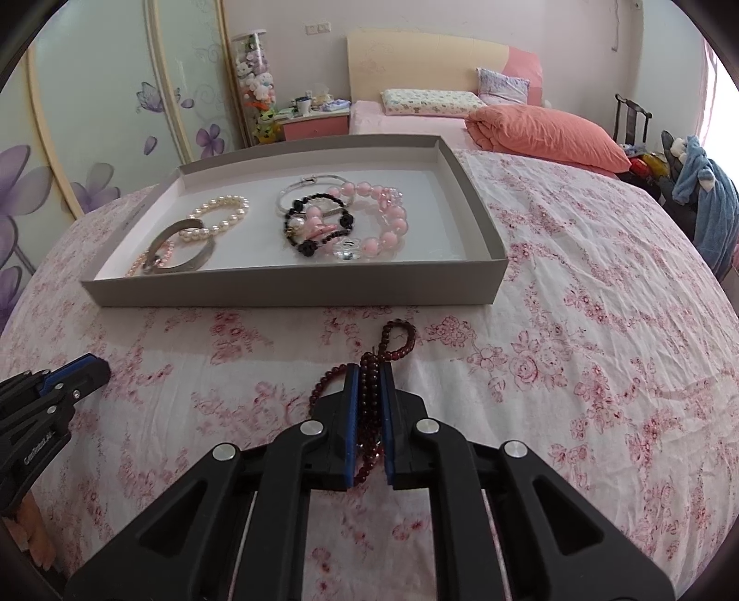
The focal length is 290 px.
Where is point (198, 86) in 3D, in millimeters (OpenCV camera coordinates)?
(-1042, -1304, 1131)

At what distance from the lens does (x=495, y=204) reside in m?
0.229

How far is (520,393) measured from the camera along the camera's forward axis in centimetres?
12.0

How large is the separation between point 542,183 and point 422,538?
338 millimetres

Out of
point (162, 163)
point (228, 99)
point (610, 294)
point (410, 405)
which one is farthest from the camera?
point (228, 99)

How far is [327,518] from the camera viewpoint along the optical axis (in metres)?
0.090

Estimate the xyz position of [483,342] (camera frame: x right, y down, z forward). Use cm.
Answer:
(6.0, 2.2, 14.1)

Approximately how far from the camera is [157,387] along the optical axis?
128mm

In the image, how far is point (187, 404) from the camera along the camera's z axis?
0.404 ft

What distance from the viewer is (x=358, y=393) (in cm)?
10.6

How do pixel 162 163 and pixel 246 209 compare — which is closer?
pixel 246 209

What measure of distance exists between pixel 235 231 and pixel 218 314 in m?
0.089

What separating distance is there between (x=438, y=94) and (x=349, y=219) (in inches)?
73.96

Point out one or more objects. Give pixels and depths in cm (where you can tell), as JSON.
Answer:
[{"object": "dark red bead bracelet", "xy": [400, 335]}, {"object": "orange pillow", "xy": [550, 132], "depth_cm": 79.7}, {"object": "pink-flowered bedspread", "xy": [578, 370], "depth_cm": 12.3}, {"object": "tray", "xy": [296, 291], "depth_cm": 14.8}]

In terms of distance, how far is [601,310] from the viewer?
5.79 inches

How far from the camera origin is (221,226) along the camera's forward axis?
214mm

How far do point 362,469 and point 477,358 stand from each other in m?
0.078

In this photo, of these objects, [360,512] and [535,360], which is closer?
[360,512]
